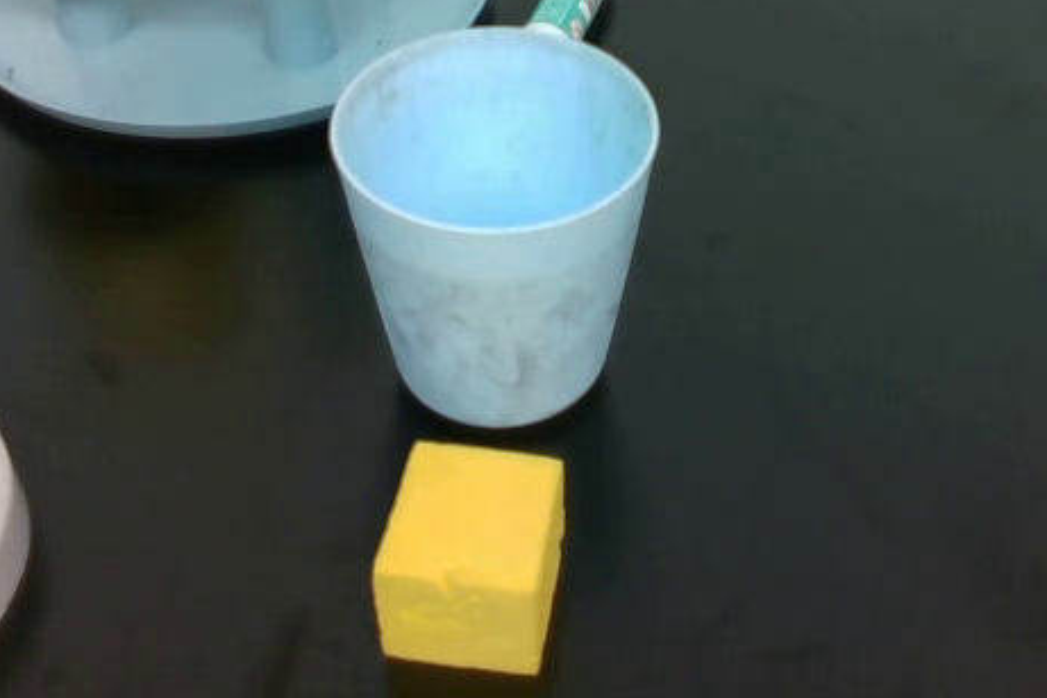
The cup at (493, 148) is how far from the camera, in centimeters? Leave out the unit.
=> 36.6
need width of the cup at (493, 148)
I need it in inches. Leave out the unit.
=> 2.7
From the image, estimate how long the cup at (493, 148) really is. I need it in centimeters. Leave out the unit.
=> 10.0
